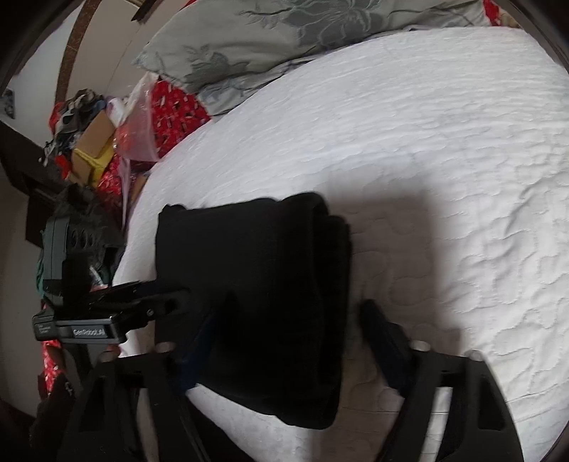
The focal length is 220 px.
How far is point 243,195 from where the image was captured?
201mm

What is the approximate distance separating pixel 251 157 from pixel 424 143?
168 millimetres

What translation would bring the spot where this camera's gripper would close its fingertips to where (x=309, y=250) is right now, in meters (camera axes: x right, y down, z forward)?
(0.007, -0.034, -0.037)

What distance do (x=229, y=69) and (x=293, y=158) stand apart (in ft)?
0.993

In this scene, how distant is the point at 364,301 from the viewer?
0.362 feet

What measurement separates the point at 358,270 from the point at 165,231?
0.512 ft

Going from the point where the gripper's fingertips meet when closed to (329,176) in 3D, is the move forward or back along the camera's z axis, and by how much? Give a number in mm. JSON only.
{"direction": "forward", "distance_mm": 24}

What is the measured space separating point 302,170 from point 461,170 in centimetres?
11.9

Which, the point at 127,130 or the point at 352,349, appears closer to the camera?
the point at 352,349

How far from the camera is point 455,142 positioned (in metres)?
0.103

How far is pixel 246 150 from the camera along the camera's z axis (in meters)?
0.230

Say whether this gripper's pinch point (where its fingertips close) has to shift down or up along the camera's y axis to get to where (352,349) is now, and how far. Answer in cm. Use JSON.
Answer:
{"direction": "down", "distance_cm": 2.1}

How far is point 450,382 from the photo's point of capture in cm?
5.3

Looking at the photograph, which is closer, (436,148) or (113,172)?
(436,148)

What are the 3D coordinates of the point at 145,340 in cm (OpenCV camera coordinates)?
(-21.6, 14.3, 25.1)

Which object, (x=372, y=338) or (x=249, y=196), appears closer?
(x=372, y=338)

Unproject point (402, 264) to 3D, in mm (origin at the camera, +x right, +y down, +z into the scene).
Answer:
(60, 10, 107)

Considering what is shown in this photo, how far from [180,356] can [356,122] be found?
19.2 centimetres

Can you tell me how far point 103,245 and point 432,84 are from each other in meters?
0.759

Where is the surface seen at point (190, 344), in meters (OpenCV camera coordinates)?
(-0.039, 0.039, 0.073)

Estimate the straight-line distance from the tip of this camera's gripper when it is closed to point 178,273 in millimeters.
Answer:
91

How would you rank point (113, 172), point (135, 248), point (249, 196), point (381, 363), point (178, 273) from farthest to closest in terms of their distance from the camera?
1. point (113, 172)
2. point (135, 248)
3. point (249, 196)
4. point (178, 273)
5. point (381, 363)

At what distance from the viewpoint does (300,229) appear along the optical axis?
0.315 ft

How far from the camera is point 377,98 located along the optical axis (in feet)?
0.491

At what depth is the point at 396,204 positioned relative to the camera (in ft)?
0.387

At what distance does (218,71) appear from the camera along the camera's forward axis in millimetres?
300

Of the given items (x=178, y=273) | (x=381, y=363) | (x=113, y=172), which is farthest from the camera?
(x=113, y=172)
